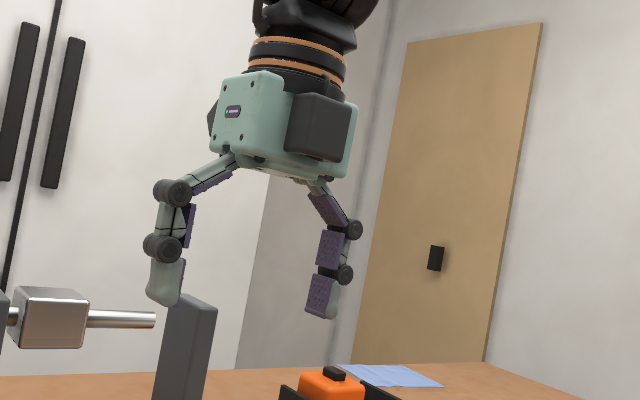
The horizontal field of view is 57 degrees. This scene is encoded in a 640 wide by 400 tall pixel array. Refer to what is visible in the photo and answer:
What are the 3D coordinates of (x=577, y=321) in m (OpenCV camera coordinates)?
(0.852, 0.402, 1.940)

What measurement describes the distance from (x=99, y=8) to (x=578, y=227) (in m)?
1.716

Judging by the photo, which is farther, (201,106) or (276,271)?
(276,271)

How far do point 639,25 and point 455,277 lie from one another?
1093mm

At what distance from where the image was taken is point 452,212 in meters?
2.379

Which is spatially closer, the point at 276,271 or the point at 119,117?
the point at 119,117

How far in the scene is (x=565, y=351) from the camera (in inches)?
76.97

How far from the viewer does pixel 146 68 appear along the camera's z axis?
1.936 metres

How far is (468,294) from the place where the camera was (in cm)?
225.9

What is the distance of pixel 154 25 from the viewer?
1.939 meters

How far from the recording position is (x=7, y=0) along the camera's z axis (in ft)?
5.475

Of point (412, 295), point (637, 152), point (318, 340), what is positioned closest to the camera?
point (637, 152)

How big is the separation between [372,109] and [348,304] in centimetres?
95.0

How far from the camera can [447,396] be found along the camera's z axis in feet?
3.572

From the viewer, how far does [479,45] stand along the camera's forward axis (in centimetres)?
240.5

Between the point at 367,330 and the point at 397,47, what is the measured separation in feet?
4.388

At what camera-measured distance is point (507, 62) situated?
228.7 centimetres

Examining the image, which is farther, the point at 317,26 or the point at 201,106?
the point at 201,106

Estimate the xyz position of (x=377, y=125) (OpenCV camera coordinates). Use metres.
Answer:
(0.277, -0.360, 2.829)

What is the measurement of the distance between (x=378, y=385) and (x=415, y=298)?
141.8 centimetres

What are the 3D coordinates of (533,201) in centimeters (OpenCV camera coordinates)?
(77.6, 0.5, 213.1)

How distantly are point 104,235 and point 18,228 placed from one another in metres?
0.255

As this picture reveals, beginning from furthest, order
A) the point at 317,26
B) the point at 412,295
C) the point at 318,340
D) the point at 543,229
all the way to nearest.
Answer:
the point at 318,340, the point at 412,295, the point at 543,229, the point at 317,26
